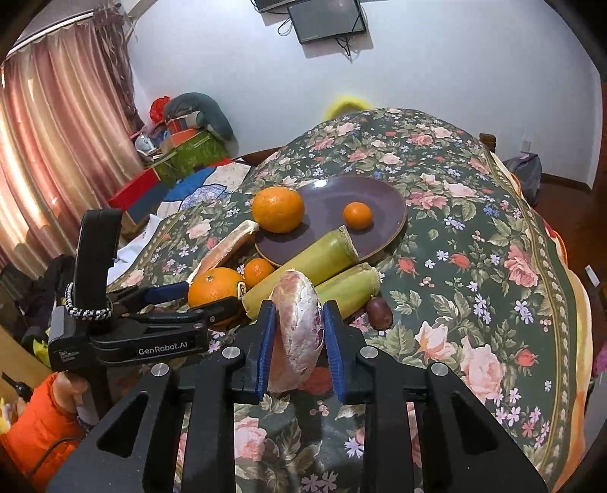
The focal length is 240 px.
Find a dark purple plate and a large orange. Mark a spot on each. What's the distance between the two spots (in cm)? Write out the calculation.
Dark purple plate: pixel (325, 197), depth ~ 34.2 cm
Large orange: pixel (277, 208), depth ~ 27.4 cm
Difference across the image ~ 7.2 cm
Depth difference = 34.2 - 27.4 = 6.8 cm
Total distance = sqrt(difference across the image**2 + depth difference**2) = sqrt(7.2**2 + 6.8**2) = 9.9 cm
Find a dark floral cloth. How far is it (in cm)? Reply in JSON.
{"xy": [477, 290], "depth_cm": 16.8}
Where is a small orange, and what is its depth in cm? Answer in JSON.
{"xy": [357, 212], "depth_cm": 25.7}
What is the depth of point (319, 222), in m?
0.307
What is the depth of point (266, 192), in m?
0.293
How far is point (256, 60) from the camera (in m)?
1.141
